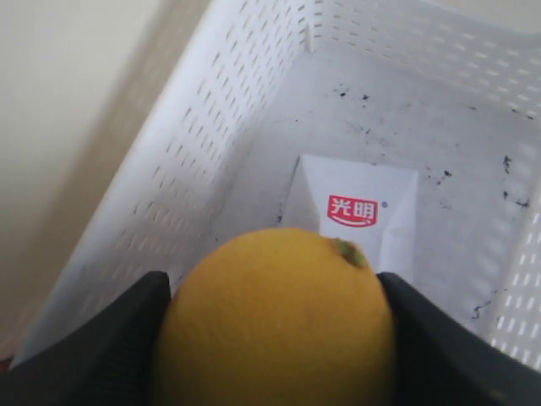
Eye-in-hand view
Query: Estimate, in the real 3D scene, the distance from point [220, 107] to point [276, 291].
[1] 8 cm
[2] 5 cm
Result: 1
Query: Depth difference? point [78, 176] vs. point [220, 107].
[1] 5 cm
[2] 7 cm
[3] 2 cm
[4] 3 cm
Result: 1
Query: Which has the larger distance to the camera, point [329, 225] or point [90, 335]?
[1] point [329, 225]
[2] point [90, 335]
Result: 1
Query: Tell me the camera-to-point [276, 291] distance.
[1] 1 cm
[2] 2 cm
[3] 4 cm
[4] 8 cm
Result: 4
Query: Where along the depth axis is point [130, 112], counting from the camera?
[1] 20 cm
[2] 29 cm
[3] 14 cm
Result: 1
